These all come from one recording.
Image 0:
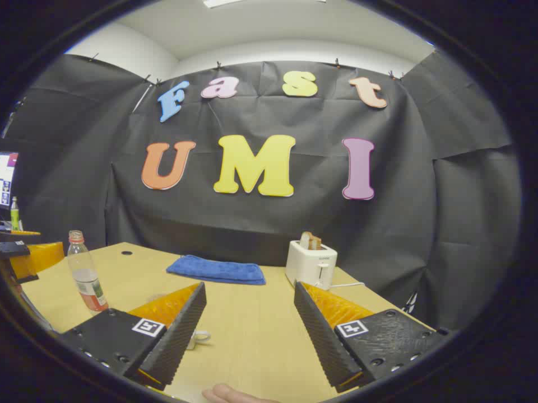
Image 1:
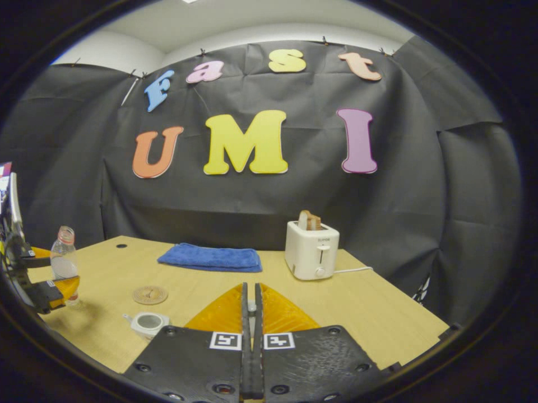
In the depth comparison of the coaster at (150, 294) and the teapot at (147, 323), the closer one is the teapot.
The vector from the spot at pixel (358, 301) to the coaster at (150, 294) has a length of 511 millimeters.
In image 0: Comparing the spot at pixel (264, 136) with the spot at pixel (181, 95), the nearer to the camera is the spot at pixel (264, 136).
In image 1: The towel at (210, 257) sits 585 millimeters from the camera.
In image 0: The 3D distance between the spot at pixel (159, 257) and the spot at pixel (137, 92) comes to 1457 millimeters.
